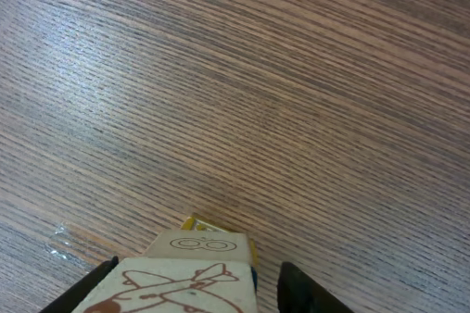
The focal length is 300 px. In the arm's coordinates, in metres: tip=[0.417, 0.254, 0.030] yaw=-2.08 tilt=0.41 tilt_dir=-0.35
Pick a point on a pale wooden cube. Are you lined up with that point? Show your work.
Pale wooden cube: at (162, 295)
Going straight down, the gripper lands at: (204, 240)
Error right in the image ≈ -0.005 m
Error up in the image ≈ 0.010 m, ignoring height (the point only appears below the landing spot because of the viewpoint)
Image right, in the arm's axes = (cos(yaw), sin(yaw)) = (cos(-2.08), sin(-2.08)) = (-0.487, -0.873)
Image up, in the arm's axes = (-sin(yaw), cos(yaw)) = (0.873, -0.487)
Move = error right · image right + error up · image up = -0.005 · (-0.487, -0.873) + 0.010 · (0.873, -0.487) = (0.011, -0.001) m
Target = tip + move = (0.417, 0.254) + (0.011, -0.001) = (0.428, 0.253) m
Distance to move = √(0.011² + (-0.001)²) = 0.011 m
Lined up (within 0.02 m)? 0.011 < 0.02, so yes
